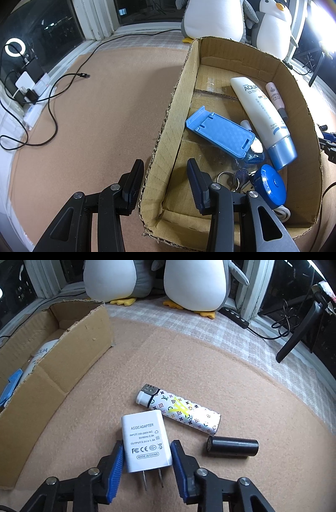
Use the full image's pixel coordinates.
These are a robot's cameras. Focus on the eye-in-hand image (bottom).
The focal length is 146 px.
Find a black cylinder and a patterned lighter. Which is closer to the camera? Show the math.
Black cylinder: pixel (232, 447), depth ≈ 10.9 cm
Patterned lighter: pixel (180, 410), depth ≈ 13.0 cm
Comparison: 10.9 < 13.0
Closer: black cylinder
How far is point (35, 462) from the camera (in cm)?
12.2
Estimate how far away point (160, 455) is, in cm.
10.3
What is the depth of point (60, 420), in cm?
14.3
